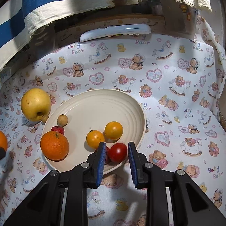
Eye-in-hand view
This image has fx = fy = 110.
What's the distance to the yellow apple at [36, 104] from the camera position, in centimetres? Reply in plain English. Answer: From the viewpoint of this photo, the yellow apple at [36, 104] is 19.8 cm away.
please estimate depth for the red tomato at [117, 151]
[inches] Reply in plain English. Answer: The camera sees the red tomato at [117, 151] at a depth of 4.5 in.
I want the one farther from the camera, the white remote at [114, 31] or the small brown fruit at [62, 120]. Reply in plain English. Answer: Between the white remote at [114, 31] and the small brown fruit at [62, 120], the greater distance from the camera belongs to the small brown fruit.
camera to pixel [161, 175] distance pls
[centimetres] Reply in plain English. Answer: The range from the camera to pixel [161, 175] is 6.2 cm.
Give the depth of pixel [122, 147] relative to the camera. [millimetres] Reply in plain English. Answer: In this image, the depth of pixel [122, 147] is roughly 118 mm.
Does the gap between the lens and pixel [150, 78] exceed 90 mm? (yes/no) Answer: Yes
